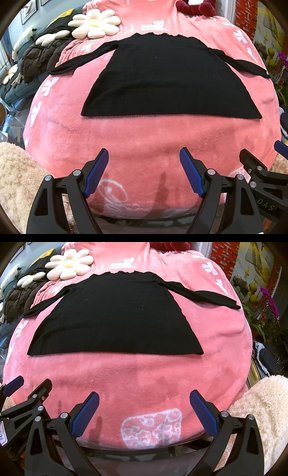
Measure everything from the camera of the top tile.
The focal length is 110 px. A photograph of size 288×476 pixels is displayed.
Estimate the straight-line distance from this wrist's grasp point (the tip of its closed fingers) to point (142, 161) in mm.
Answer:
38

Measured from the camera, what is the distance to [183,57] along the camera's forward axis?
10.69 inches

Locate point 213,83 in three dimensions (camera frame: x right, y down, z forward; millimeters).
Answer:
(163, -89, 216)

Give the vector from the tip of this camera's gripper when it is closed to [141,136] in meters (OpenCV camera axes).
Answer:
(-0.004, -0.011, 0.044)

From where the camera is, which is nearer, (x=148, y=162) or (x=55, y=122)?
(x=148, y=162)

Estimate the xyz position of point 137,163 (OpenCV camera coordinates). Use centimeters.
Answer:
(-0.9, 6.3, 15.8)

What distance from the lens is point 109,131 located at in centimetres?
18.2

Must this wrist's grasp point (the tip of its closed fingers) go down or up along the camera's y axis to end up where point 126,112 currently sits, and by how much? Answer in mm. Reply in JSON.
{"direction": "up", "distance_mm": 50}

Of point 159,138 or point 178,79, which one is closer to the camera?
point 159,138

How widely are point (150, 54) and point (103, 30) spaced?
81.0 centimetres

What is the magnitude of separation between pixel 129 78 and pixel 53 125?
218 mm

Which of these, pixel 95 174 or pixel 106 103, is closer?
pixel 95 174

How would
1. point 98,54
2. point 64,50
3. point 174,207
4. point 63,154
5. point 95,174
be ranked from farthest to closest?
point 64,50 → point 98,54 → point 63,154 → point 174,207 → point 95,174

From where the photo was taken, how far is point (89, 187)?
2.37 inches

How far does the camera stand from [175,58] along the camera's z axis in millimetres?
267

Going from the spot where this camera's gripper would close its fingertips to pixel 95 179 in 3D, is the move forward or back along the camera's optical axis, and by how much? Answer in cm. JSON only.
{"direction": "back", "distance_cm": 5.7}

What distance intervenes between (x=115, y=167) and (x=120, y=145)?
36 mm

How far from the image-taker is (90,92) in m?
0.208

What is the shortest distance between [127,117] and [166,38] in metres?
0.414

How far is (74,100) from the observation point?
0.233m

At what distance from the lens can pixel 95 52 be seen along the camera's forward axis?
371 mm

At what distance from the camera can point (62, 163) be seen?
0.159m

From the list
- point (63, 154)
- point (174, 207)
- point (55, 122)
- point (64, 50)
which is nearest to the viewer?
point (174, 207)

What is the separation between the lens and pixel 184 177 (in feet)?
0.469

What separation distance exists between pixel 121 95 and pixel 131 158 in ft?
0.384

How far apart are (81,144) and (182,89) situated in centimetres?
21.9

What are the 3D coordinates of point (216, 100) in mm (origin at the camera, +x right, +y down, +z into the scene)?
(151, -43, 193)
